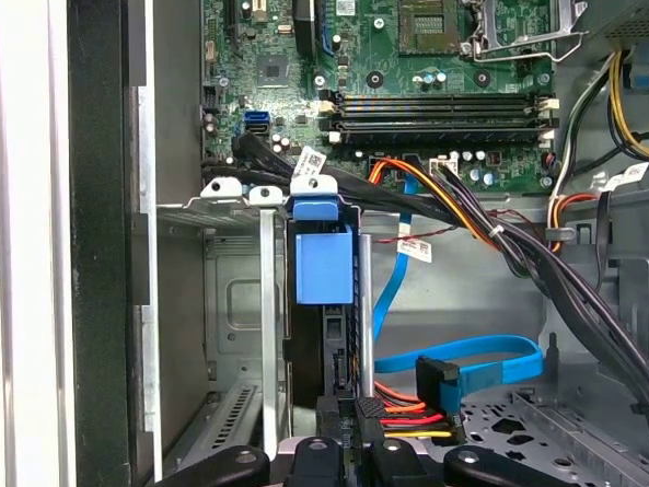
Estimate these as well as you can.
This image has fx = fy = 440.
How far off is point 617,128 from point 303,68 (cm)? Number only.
21.2

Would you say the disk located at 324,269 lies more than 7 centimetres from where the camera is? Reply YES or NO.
YES

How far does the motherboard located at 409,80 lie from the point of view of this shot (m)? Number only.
0.305

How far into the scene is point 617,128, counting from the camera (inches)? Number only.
11.1

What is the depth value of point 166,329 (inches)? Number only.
8.5

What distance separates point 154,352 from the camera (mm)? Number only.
151

